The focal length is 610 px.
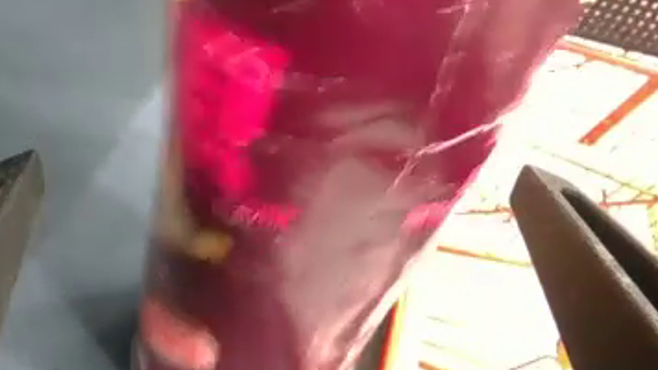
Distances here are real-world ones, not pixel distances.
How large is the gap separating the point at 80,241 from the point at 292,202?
0.128 m

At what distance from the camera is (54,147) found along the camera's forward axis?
0.214m

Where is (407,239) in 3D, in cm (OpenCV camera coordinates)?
(1.2, 0.9, 10.2)

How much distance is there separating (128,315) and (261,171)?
0.376ft

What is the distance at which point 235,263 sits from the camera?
0.101 meters

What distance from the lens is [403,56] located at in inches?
2.89

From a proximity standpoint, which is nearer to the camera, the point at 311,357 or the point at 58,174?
the point at 311,357

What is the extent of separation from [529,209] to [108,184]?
0.144 meters

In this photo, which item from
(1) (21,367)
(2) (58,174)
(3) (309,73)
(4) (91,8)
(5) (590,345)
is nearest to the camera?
(3) (309,73)

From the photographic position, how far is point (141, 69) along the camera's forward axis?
0.256 m

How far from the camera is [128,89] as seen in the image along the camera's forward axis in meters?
0.246

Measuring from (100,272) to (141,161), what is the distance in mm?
52

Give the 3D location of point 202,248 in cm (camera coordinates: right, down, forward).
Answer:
(-2.2, 1.1, 10.2)

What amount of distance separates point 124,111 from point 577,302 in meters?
0.183

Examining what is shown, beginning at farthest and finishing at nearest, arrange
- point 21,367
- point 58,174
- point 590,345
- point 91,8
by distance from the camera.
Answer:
point 91,8, point 58,174, point 21,367, point 590,345

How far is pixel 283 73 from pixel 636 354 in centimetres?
6.6

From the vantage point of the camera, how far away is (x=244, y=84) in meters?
0.077

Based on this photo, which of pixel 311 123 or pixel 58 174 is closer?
pixel 311 123

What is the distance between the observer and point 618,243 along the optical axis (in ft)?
0.357

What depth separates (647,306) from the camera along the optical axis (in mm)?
97

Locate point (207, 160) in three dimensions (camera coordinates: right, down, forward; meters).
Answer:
(-0.018, -0.004, 0.088)

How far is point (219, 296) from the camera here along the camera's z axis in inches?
4.25
